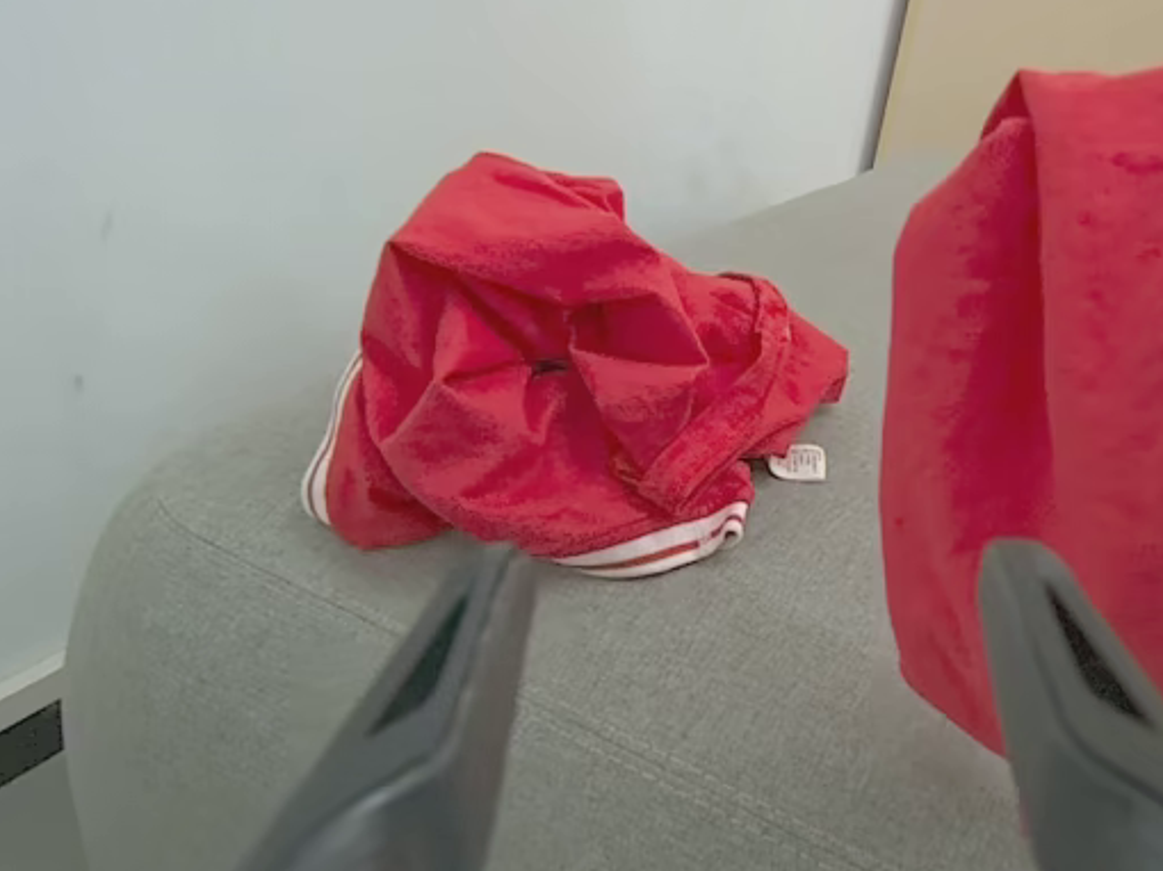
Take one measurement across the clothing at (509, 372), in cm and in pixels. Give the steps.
Actual size: about 15.5 cm
Edge pixels: (363, 321), (750, 458)
Size in the image = sqrt((750 - 363)^2 + (458 - 321)^2) = 411 px
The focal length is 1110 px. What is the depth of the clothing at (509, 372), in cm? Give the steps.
Distance from the camera = focal length * actual size / size in the image = 1110 * 15.5 / 411 = 41.9 cm
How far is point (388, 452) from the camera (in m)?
0.402
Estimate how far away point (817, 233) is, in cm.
79.5
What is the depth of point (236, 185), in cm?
71.6
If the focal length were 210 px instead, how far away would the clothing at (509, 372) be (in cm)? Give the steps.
Distance from the camera = focal length * actual size / size in the image = 210 * 15.5 / 411 = 7.9 cm
